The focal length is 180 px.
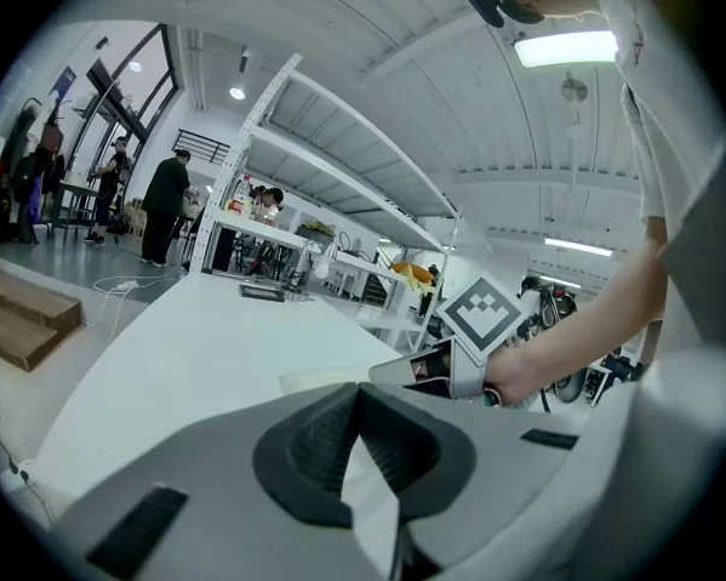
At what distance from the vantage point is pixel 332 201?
4.378 feet

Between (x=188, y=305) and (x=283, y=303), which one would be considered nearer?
(x=188, y=305)

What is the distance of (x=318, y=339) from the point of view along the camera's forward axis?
16.60 inches

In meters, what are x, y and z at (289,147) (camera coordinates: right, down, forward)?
(-0.326, -0.644, 0.658)

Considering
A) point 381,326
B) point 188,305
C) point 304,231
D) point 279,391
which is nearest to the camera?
point 279,391

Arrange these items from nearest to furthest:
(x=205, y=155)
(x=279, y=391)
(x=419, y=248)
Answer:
(x=279, y=391)
(x=419, y=248)
(x=205, y=155)

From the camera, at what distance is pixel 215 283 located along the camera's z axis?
1.725 ft

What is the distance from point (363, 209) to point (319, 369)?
1.285 metres

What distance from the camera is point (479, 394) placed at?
5.47 inches

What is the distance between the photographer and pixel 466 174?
2.191m

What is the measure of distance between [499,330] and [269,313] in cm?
49.9

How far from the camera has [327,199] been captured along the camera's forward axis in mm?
1306

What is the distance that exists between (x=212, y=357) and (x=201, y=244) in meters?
0.622

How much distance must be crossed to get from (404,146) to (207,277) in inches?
100.97

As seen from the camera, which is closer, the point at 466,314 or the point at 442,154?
the point at 466,314

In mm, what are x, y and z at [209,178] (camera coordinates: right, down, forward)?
(-4729, -3474, 4056)

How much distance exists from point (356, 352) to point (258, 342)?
217 millimetres

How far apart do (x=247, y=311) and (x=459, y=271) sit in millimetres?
5393

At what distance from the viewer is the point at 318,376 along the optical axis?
27.0 cm

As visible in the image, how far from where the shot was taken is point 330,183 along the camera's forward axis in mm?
1012

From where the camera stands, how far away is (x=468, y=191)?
2.647 m

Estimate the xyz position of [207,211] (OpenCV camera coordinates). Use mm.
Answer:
(-607, -311, 549)

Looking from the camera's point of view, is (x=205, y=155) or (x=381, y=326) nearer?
(x=381, y=326)
